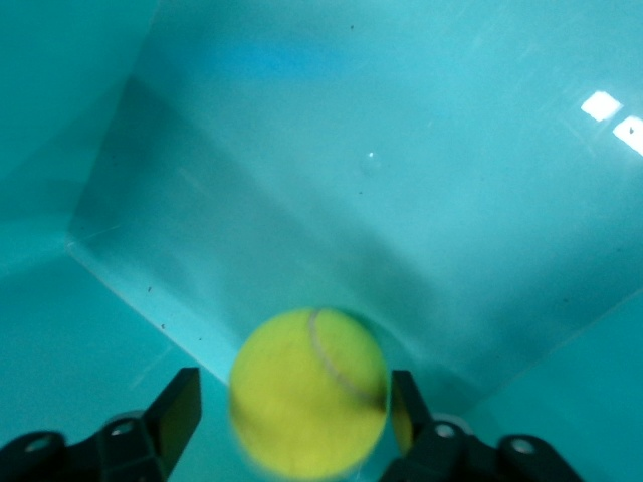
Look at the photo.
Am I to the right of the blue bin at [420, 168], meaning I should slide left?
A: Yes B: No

B: No

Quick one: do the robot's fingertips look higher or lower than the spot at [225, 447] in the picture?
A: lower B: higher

B: higher

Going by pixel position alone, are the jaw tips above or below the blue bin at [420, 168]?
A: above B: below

B: below

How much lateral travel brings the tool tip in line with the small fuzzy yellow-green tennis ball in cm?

0.5 cm to the right

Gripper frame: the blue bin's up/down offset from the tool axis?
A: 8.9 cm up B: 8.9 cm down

A: 8.9 cm up

